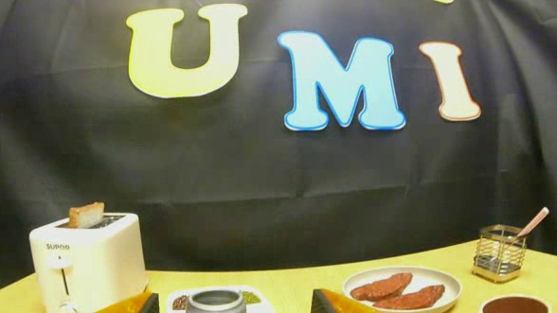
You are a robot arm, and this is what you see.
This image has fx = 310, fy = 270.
how about the spot at pixel (329, 183), is it farther than 1000 mm from the camera
Answer: No.
What is the distance between the camera and the spot at pixel (296, 291) (mm)? Reply in plain English.
Answer: The spot at pixel (296, 291) appears at a camera distance of 445 mm.
Which one is more distant from the lens: the spot at pixel (414, 293) or the spot at pixel (52, 218)? Reply in plain English.
Answer: Of the spot at pixel (414, 293) and the spot at pixel (52, 218), the one farther from the camera is the spot at pixel (52, 218).
What is the true 3D distance from the spot at pixel (192, 95) to the spot at pixel (52, 218) (mm)? Reply in plain English.
Answer: distance from the spot at pixel (192, 95) to the spot at pixel (52, 218) is roughly 460 mm
Is the spot at pixel (459, 251) in excess of 1000 mm from the lens?
Answer: No.
